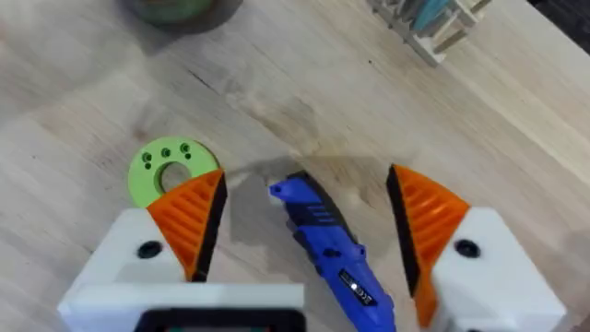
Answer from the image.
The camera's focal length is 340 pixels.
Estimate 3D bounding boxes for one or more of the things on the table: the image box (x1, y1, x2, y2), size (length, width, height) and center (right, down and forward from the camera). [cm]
- green plastic ring: [128, 136, 219, 208], [9.0, 5.4, 2.1], [-13.1, -0.1, 35.4] cm

